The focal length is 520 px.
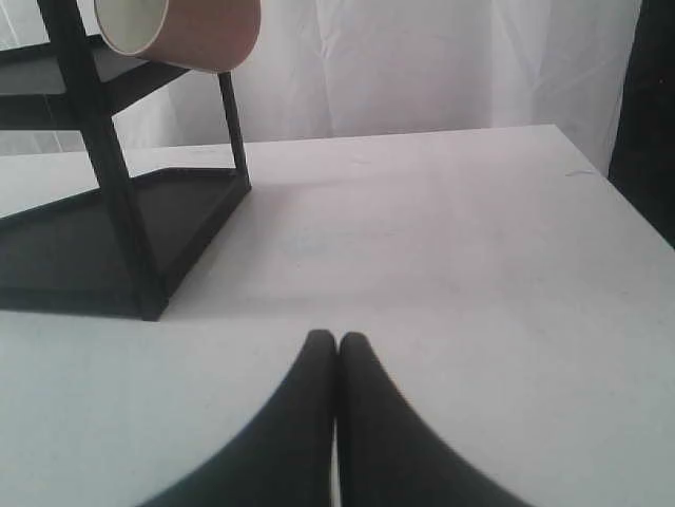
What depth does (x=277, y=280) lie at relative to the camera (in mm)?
455

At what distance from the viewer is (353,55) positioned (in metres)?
0.780

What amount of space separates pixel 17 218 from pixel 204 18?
0.365m

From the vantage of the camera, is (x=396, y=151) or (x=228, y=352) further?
(x=396, y=151)

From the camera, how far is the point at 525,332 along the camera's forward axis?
0.372 m

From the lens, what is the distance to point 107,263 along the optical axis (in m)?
0.484

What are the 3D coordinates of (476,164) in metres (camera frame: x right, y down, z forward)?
(0.169, -0.081, 0.629)

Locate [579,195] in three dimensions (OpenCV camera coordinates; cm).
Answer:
(24.9, -3.7, 53.7)

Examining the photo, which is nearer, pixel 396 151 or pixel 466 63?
pixel 396 151

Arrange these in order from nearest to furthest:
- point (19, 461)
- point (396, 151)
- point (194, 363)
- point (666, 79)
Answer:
1. point (19, 461)
2. point (194, 363)
3. point (396, 151)
4. point (666, 79)

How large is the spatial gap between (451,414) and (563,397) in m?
0.069

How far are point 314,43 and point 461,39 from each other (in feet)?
0.703

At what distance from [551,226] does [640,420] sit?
223mm

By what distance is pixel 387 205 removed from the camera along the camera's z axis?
0.556 m

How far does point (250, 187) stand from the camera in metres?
0.619

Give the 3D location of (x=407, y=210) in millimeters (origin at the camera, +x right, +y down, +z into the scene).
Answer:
(75, -22, 543)

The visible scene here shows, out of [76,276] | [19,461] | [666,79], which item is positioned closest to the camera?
[19,461]

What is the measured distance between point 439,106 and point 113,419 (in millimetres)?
653

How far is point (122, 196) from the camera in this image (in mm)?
376

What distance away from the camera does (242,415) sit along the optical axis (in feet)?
1.085

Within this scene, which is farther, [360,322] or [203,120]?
[203,120]

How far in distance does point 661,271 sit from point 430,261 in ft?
0.591

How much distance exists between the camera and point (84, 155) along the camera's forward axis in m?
0.776
